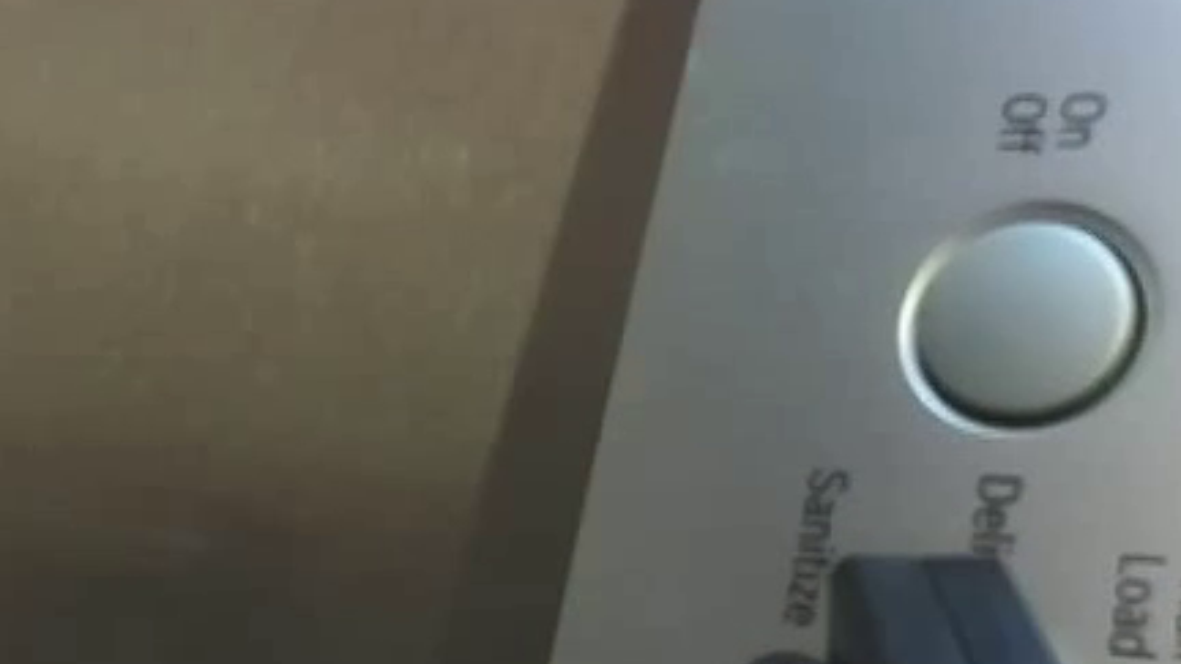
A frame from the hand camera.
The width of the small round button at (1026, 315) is 0.9 inches.
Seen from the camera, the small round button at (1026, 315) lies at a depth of 7.6 inches.
